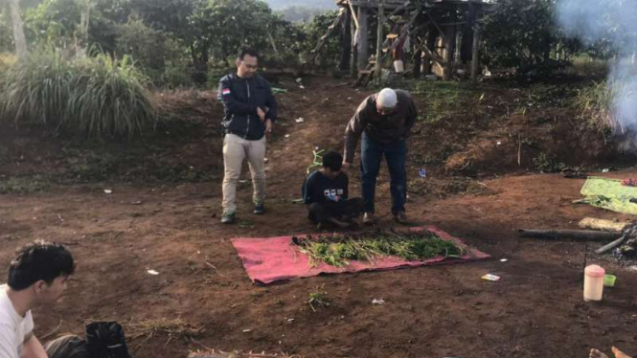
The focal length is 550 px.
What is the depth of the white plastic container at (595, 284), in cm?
389.8
